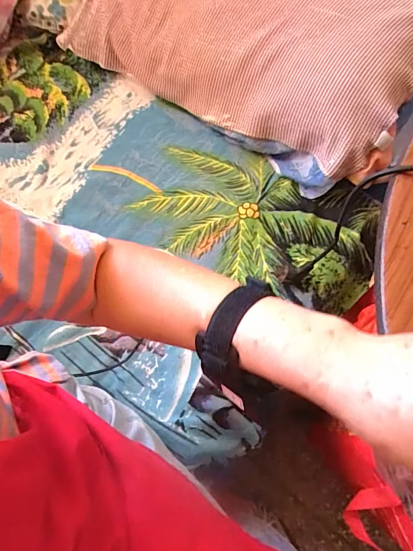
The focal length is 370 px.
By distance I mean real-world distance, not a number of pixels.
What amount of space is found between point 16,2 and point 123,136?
1.165ft

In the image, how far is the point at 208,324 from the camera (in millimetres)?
261

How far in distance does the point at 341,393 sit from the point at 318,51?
621 mm

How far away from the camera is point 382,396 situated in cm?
19.3

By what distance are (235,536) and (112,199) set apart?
574mm

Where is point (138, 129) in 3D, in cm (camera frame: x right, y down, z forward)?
(-14.0, -29.9, 75.6)

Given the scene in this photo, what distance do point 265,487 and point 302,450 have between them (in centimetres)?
13.2

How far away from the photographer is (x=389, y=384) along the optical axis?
194 mm

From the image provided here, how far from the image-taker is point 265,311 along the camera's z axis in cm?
24.7

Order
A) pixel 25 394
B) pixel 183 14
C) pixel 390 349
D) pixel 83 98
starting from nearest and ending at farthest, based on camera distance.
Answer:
pixel 390 349 → pixel 25 394 → pixel 183 14 → pixel 83 98

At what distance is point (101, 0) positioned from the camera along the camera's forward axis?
0.721 metres

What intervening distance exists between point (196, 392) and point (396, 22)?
2.208 ft

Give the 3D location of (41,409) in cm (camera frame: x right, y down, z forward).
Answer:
(-17.4, 14.1, 39.1)

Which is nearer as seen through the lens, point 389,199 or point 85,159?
point 389,199

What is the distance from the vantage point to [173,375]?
1.938 feet

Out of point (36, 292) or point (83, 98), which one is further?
point (83, 98)

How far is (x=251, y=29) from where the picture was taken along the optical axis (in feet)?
2.069

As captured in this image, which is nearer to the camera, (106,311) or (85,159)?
(106,311)

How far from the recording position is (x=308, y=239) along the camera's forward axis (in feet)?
2.140

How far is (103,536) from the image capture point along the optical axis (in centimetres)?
35.9

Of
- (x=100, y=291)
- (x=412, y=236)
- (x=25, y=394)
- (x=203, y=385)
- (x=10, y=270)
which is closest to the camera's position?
(x=10, y=270)

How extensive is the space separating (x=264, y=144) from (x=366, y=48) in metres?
0.215

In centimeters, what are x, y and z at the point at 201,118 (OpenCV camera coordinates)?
(-1.1, -30.9, 73.0)
